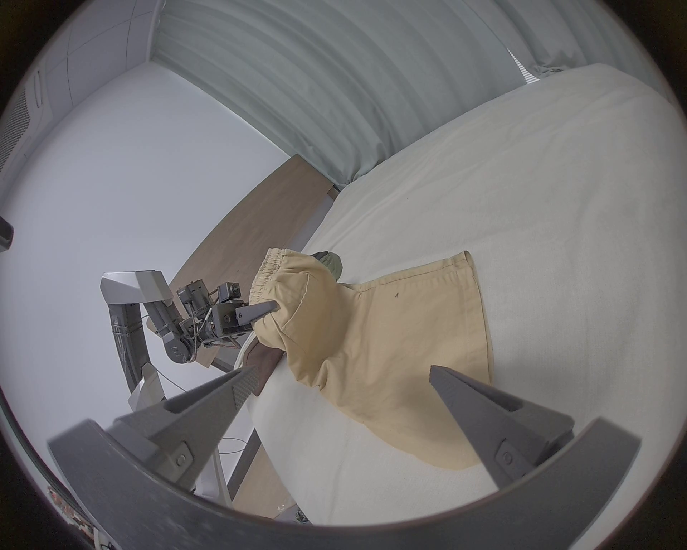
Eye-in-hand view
- please estimate depth for the spot at pixel (x=319, y=120)
- around 1.003 meters
- Please give distance of the spot at pixel (x=266, y=289) from the spot at pixel (x=180, y=202).
- around 1.073 meters
- Tell me how far into the scene the spot at pixel (x=340, y=425) sits, measured from the camera.
- around 0.236 meters
- How far is the spot at pixel (x=213, y=366) from where the picture was taken?
- around 0.775 meters
- Camera-wise, the spot at pixel (x=411, y=340) or the spot at pixel (x=180, y=202), which is closer?
- the spot at pixel (x=411, y=340)
- quick check: the spot at pixel (x=266, y=289) or the spot at pixel (x=281, y=372) closer to cam?
- the spot at pixel (x=266, y=289)
- Measure the straight-line distance from the spot at pixel (x=281, y=372) to the spot at pixel (x=319, y=120).
- around 1.405 meters
